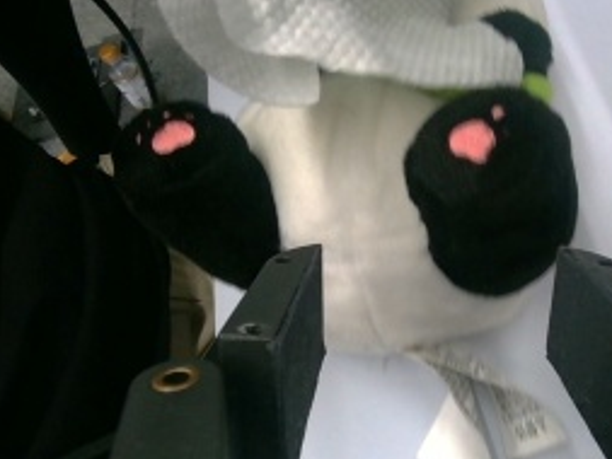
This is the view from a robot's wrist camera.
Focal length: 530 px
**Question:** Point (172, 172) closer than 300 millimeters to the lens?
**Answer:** Yes

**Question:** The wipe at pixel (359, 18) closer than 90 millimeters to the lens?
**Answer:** No

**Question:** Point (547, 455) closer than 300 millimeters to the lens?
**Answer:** Yes

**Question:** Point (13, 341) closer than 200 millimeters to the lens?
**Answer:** No

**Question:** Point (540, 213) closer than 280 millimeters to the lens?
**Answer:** Yes

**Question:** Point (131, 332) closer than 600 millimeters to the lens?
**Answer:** Yes

